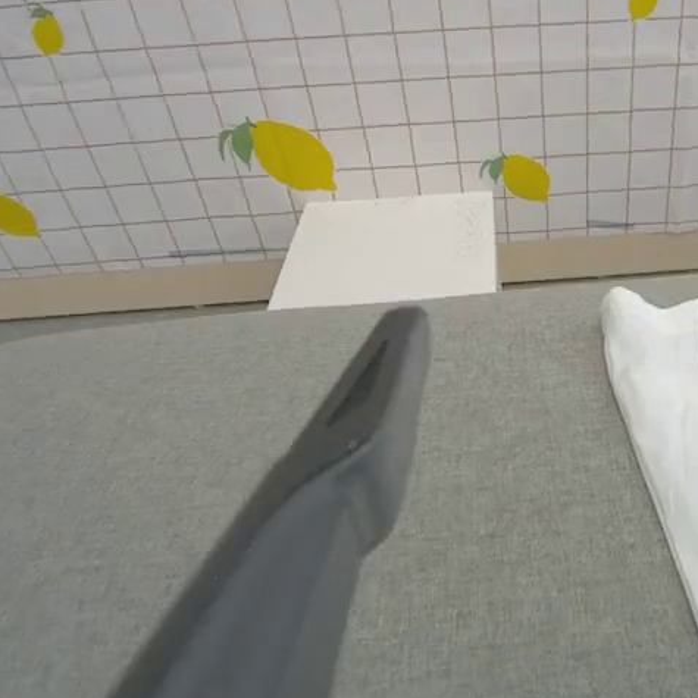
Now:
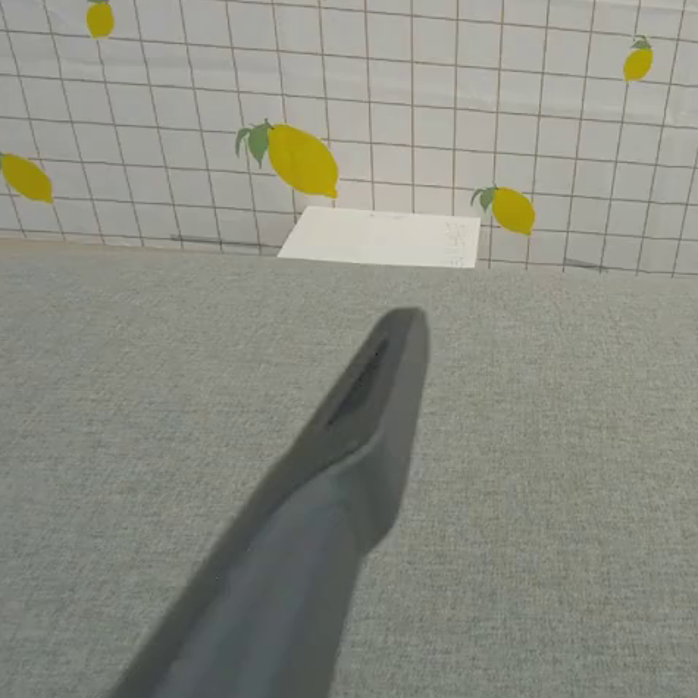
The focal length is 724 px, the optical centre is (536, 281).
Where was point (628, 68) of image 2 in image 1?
[633, 6]
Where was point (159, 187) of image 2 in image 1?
[147, 204]
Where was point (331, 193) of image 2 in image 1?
[329, 186]
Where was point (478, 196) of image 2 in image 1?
[486, 167]
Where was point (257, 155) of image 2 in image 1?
[244, 156]
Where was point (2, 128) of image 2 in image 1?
out of view
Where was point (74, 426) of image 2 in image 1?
[63, 610]
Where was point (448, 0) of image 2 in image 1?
out of view
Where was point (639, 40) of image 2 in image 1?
out of view
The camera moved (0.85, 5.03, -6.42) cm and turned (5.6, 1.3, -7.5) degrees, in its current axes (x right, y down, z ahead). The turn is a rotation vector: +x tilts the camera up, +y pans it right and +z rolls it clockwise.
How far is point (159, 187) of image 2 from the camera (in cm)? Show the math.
Same point in image 1: (147, 204)
Lens distortion: small
Without the rotation = (147, 204) rotated by (-5.6, -1.3, 7.5) degrees = (138, 223)
Shift in y = 223 − 187 = 36 px
Pixels from centre = 223 − 281 = -58 px
Depth = (focal length × move down − pixels from centre × move ahead) / shift = (724 × 5.03 − (-58) × (-6.42)) / 36 = (3641.72 − 372.36) / 36 = 3269.36 / 36 = 90.8 cm
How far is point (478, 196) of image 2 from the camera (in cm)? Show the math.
Same point in image 1: (486, 167)
Lens distortion: small
Without the rotation = (486, 167) rotated by (-5.6, -1.3, 7.5) degrees = (481, 232)
Shift in y = 232 − 196 = 36 px
Pixels from centre = 232 − 281 = -49 px
Depth = (focal length × move down − pixels from centre × move ahead) / shift = (724 × 5.03 − (-49) × (-6.42)) / 36 = (3641.72 − 314.58) / 36 = 3327.14 / 36 = 92.4 cm
